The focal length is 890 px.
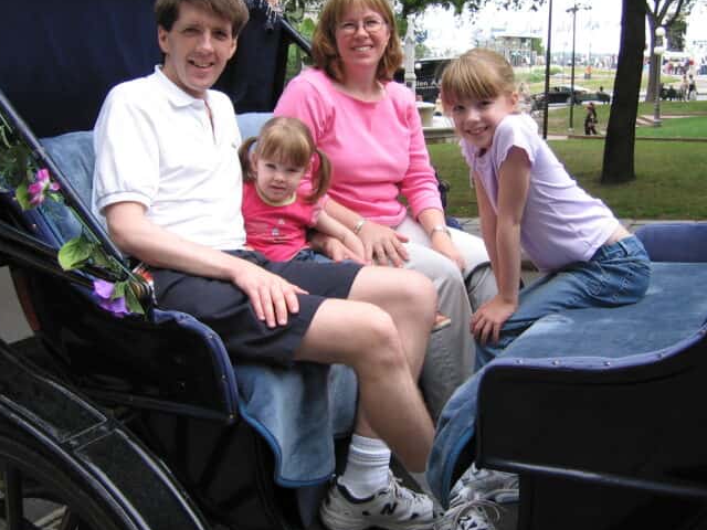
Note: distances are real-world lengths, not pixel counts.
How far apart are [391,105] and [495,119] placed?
2.34 feet

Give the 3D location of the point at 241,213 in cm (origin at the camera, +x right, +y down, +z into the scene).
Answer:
(-31, -14, 249)

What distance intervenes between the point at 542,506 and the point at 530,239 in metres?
1.16

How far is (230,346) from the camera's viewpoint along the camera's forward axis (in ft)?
6.38

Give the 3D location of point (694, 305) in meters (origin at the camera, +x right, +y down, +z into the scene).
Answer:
(0.87, 0.10, 2.27)

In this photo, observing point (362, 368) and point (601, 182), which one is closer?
point (362, 368)

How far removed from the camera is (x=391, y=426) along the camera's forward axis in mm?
2062

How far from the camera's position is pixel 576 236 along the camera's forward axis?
2512mm

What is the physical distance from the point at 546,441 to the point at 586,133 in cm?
2448

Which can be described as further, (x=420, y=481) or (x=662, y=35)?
(x=662, y=35)

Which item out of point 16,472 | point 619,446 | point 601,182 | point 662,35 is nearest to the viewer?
point 619,446

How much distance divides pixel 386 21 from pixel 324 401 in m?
1.39

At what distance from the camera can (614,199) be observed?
9.97m

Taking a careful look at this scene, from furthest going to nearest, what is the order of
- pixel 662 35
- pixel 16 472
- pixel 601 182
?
pixel 662 35, pixel 601 182, pixel 16 472

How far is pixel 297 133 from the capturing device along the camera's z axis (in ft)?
8.02

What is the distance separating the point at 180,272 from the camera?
2092 millimetres

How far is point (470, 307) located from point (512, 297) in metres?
0.29

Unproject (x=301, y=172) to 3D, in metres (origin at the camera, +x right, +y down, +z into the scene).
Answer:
(-0.15, -0.26, 2.50)

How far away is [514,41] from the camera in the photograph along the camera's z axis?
1419 inches

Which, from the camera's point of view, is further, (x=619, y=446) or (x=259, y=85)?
(x=259, y=85)

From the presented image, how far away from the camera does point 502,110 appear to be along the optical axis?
2375 mm

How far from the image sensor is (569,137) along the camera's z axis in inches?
904

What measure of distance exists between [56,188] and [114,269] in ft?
0.75
